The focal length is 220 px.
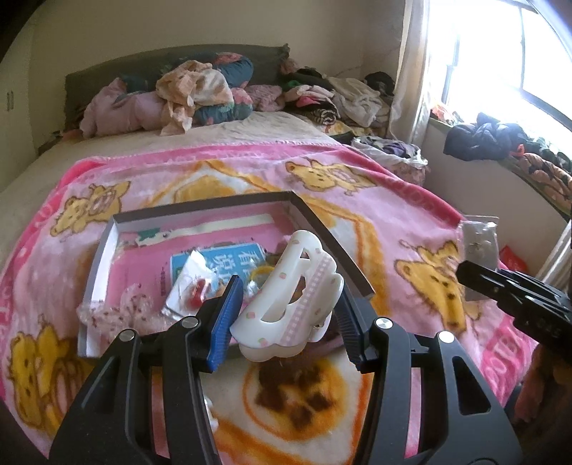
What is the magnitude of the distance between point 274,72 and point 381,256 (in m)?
1.939

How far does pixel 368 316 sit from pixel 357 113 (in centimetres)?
174.3

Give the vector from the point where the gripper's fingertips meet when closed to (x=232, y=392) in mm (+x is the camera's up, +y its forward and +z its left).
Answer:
(-108, 16, 46)

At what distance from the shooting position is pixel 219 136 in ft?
2.644

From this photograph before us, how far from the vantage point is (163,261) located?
0.255 m

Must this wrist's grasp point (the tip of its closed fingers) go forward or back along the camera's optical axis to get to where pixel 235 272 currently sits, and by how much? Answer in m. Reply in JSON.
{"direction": "forward", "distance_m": 0.128}

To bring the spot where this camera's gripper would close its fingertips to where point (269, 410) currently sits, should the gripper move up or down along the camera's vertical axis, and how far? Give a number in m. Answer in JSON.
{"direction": "down", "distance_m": 0.118}

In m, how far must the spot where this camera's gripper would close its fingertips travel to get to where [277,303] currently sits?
0.035

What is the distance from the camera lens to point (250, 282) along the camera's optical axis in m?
0.233

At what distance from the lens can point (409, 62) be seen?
1183 millimetres

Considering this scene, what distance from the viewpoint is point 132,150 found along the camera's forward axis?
2.169 feet

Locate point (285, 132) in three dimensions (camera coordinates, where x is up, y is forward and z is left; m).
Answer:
(0.423, 0.927, -0.001)

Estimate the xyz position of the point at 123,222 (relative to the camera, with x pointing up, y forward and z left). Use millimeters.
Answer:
(8, 275, 250)

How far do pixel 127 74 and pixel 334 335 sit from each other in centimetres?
216.5

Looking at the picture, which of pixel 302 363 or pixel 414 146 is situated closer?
pixel 302 363

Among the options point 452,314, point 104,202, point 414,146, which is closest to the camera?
point 452,314

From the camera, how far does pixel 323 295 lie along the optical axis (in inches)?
3.99

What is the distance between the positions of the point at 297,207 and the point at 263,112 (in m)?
1.267

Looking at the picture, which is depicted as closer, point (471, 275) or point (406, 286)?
point (471, 275)

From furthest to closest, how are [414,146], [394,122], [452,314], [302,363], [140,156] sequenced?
[394,122] > [414,146] > [140,156] > [452,314] > [302,363]

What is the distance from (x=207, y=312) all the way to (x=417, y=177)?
149.0cm

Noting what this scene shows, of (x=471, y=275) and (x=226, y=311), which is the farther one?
(x=471, y=275)

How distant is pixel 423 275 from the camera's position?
278 mm

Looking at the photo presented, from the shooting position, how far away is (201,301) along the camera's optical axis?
0.200m

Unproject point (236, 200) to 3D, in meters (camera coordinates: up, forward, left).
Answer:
(0.043, 0.342, 0.077)

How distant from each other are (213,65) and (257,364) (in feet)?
4.693

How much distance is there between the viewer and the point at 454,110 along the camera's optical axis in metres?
1.402
